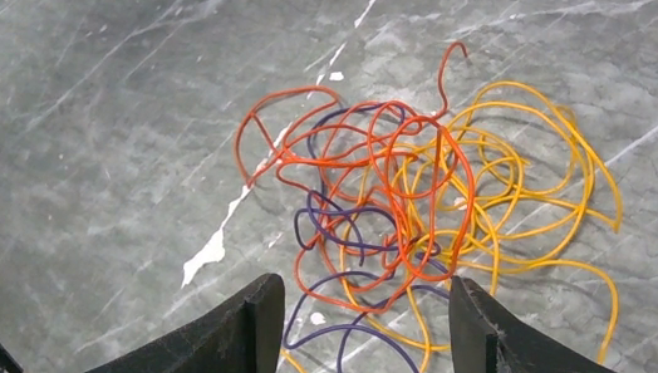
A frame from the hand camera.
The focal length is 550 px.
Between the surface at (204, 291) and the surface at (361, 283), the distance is 95 millimetres.
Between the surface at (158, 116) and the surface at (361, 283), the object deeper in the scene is the surface at (158, 116).
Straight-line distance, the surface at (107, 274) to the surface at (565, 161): 276 millimetres.
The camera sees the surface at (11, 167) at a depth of 419 millimetres.
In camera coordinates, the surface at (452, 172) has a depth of 277 millimetres.
